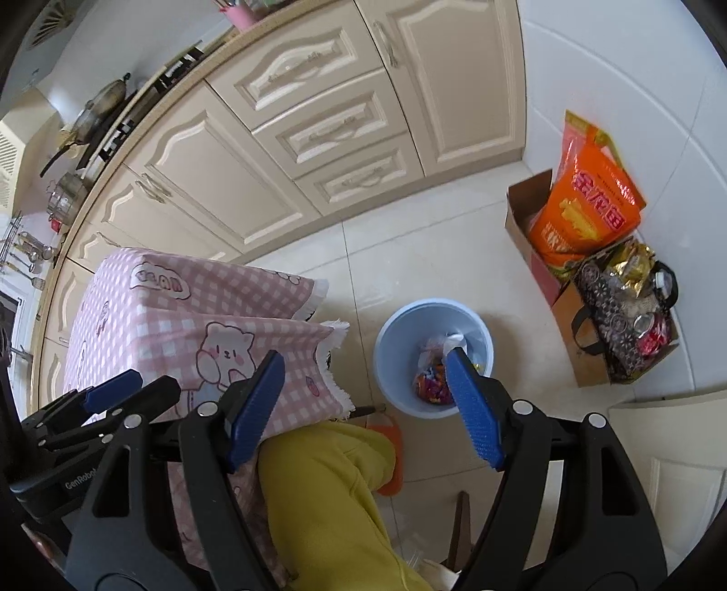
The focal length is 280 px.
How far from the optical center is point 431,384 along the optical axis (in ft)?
2.275

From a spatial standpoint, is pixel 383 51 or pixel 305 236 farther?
pixel 305 236

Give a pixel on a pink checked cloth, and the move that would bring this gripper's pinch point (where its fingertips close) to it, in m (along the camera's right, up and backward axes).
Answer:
(205, 296), offset (-0.215, 0.015, -0.201)

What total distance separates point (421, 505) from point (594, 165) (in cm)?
98.0

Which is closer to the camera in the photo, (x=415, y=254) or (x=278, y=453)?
(x=278, y=453)

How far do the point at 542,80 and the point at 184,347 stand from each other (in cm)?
93.6

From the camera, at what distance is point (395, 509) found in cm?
61.2

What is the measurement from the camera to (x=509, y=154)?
2.872ft

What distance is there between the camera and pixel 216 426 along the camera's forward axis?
0.067 m

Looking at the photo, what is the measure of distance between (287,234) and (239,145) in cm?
45.8

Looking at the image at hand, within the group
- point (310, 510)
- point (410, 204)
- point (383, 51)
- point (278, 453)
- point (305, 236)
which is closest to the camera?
point (310, 510)

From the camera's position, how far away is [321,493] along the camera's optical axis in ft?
0.877

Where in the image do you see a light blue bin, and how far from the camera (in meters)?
(391, 328), 0.592 meters

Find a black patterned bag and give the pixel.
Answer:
[623, 318]

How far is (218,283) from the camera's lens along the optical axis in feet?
1.187

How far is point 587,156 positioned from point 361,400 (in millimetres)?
900

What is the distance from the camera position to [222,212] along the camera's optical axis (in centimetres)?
90.4

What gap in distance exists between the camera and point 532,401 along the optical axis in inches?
24.50

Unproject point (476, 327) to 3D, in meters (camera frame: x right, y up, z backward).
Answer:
(0.231, -0.098, -0.545)

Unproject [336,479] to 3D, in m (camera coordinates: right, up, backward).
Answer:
(-0.037, -0.258, -0.296)
